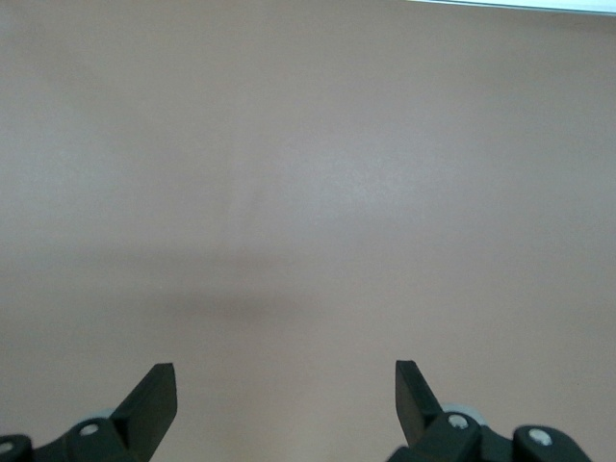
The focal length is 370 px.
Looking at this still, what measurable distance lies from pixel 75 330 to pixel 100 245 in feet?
0.512

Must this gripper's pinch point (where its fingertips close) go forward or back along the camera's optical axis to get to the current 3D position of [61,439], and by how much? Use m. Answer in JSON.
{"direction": "back", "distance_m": 0.061}

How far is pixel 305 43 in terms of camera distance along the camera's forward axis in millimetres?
615

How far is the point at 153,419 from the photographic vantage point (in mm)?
128

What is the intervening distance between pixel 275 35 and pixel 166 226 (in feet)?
1.209

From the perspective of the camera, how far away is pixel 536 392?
66.5 centimetres

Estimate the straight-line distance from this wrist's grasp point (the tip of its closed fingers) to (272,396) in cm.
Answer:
54.7

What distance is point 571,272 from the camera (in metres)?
0.651

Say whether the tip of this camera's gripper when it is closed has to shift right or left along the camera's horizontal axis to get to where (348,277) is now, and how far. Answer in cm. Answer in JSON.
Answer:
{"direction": "right", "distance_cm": 7.7}

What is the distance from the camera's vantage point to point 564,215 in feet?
2.110

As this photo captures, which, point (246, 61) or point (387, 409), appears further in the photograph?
point (387, 409)

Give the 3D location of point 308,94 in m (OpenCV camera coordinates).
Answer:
(-0.003, -0.230, 0.622)

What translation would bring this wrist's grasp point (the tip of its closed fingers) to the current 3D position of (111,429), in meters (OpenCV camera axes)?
(-0.046, -0.004, -0.059)

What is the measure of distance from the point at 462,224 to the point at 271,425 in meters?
0.489

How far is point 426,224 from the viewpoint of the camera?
64.1cm

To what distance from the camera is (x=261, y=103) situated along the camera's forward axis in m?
0.621

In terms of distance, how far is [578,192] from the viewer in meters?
0.641

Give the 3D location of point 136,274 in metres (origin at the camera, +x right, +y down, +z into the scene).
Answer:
(-0.300, 0.073, 0.637)

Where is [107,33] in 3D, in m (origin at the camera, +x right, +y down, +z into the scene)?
(-0.335, -0.329, 0.608)

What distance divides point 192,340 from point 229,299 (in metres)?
0.098

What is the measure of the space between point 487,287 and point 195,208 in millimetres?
524

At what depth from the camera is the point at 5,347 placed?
2.102 feet

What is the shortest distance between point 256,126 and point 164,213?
8.45 inches
